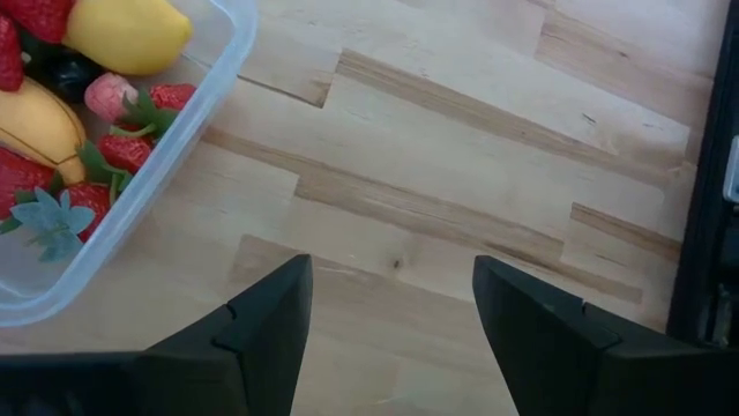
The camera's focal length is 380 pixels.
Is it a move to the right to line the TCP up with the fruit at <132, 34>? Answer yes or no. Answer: No.
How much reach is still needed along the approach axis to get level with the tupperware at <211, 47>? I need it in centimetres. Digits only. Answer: 14.9
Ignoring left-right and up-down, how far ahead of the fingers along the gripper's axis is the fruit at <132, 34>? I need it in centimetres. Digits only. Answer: 10.6
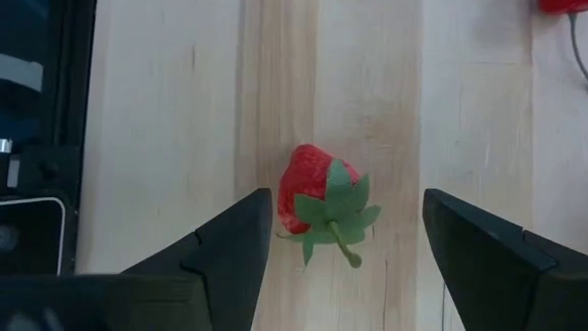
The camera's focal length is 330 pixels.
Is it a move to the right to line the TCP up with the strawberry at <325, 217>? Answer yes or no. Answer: No.
